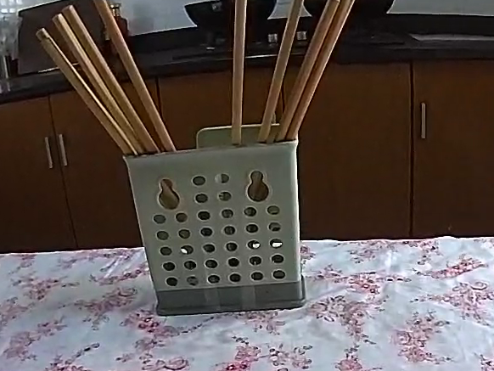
is the utensil holder thinner than 0.05 m across
=> no
